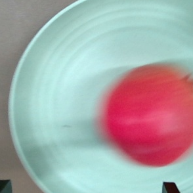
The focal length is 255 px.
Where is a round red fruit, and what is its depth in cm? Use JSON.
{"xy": [152, 114], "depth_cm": 22.4}
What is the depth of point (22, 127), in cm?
24.3
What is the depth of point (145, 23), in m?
0.22
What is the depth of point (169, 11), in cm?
21.4
